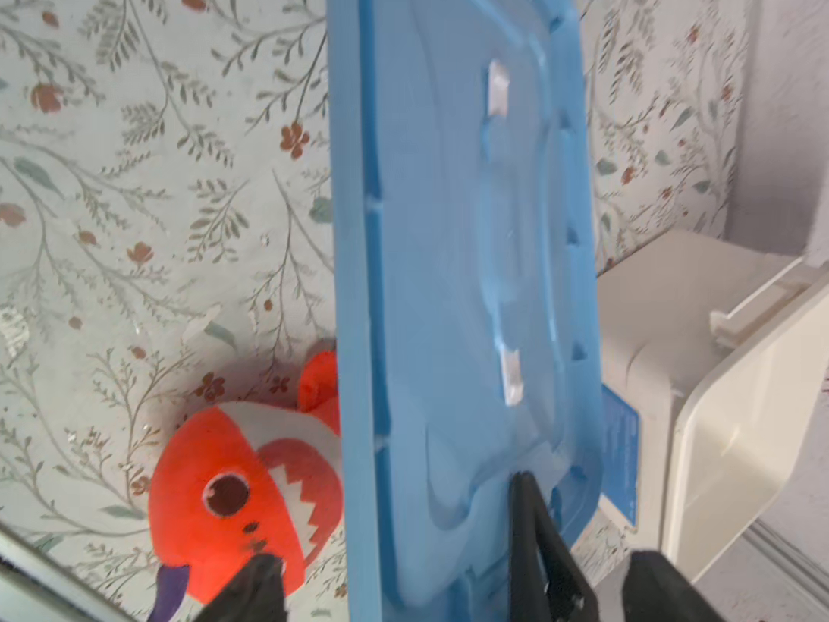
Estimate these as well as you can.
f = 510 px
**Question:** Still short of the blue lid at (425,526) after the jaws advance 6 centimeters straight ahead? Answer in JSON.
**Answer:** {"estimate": true}

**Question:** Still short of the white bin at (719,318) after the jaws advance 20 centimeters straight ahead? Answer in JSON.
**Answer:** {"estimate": true}

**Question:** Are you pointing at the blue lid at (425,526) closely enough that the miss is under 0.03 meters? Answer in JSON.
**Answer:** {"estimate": false}

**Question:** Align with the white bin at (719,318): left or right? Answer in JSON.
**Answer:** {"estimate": "right"}

